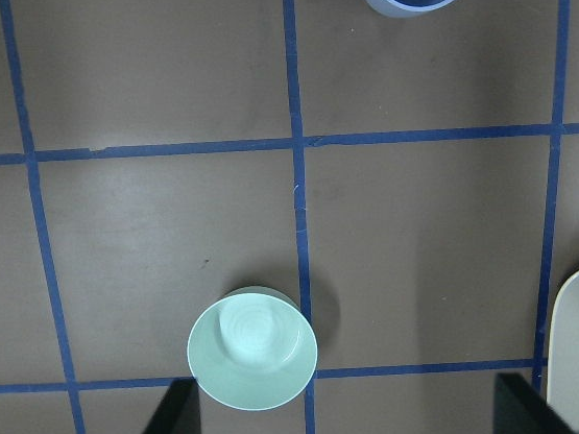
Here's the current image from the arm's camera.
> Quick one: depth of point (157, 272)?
47.8 cm
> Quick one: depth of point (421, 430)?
51.5 cm
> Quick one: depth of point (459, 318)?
48.2 cm
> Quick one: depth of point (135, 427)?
52.3 cm
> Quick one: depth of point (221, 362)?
48.6 cm
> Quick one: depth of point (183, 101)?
43.5 cm
